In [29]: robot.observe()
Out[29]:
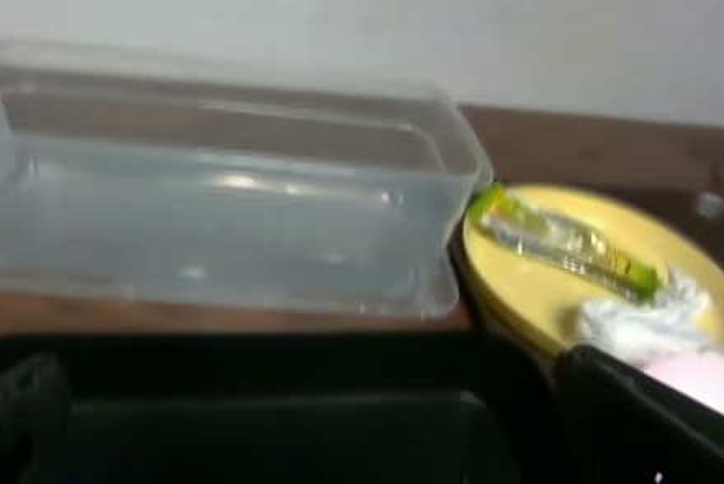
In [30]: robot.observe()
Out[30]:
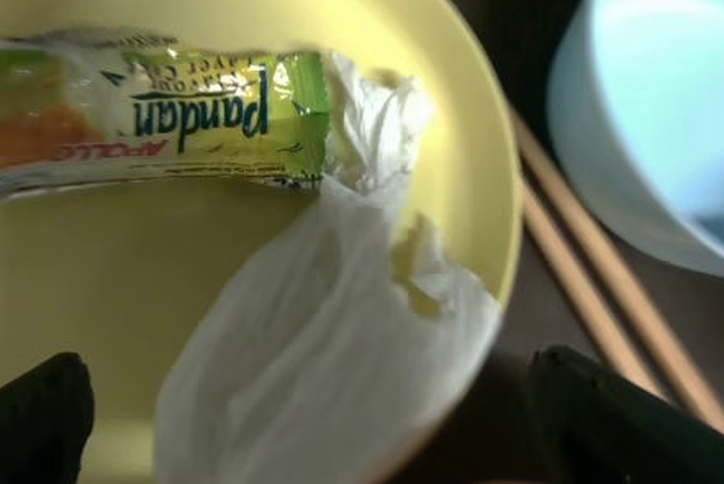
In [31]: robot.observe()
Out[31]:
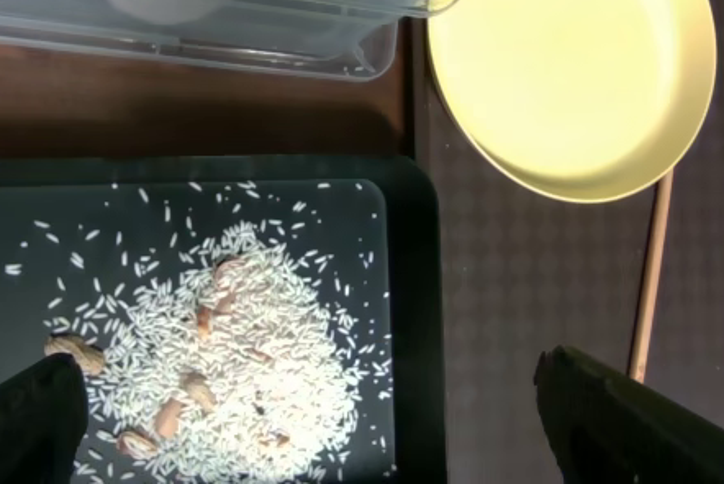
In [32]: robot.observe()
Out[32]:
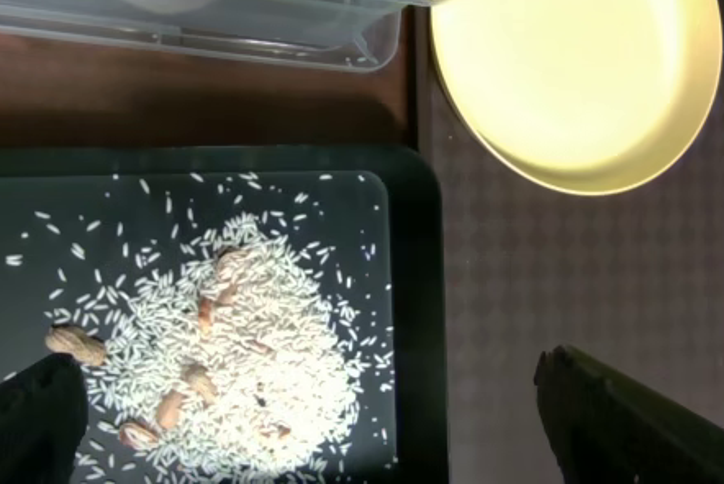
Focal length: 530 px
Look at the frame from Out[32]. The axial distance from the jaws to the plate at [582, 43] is 247 mm.
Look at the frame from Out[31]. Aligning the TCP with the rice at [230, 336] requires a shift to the left.
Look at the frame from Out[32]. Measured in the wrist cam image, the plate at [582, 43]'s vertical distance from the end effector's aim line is 13 mm up.
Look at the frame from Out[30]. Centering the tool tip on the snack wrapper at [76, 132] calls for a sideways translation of 66 mm to the left.
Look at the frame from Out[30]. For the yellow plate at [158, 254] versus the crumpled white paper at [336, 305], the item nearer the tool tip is the crumpled white paper.
